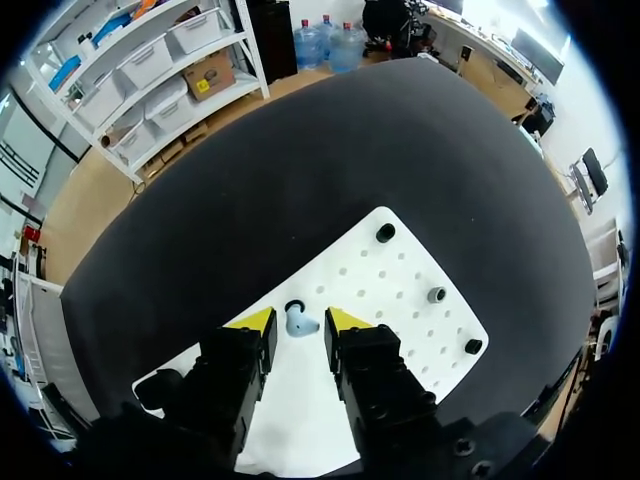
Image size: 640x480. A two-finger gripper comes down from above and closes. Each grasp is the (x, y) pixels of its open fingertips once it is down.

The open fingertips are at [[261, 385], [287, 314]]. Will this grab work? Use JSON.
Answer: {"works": false, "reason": "finger_hits_object"}

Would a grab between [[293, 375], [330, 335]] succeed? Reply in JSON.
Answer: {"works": false, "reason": "slips"}

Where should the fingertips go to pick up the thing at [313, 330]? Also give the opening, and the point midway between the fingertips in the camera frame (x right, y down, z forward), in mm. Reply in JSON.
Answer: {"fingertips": [[286, 343], [321, 299]], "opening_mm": 36, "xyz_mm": [-2, 55, 124]}

